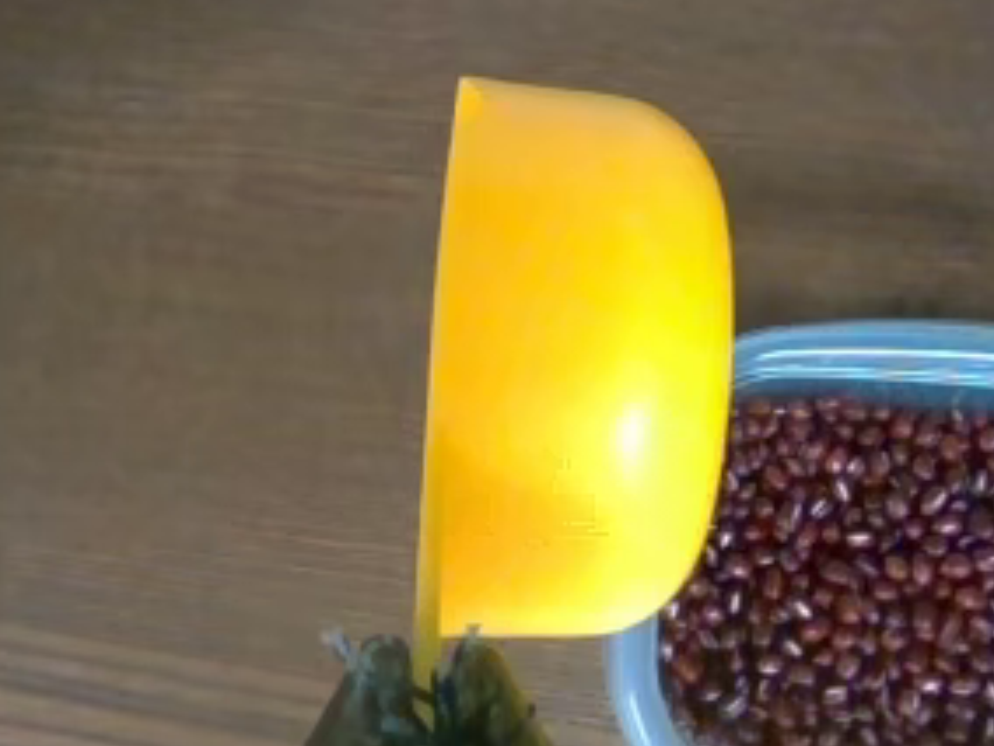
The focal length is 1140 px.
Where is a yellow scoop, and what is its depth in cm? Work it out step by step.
Location: (582, 313)
Edge pixels: (563, 633), (597, 95)
Size in pixels = sqrt((597 - 563)^2 + (633 - 95)^2) = 539 px
Real size: about 5.2 cm
Distance = focal length * real size / size in pixels = 1140 * 5.2 / 539 = 11.0 cm
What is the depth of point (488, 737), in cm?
7.4
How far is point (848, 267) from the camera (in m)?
0.339
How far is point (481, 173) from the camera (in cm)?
10.7
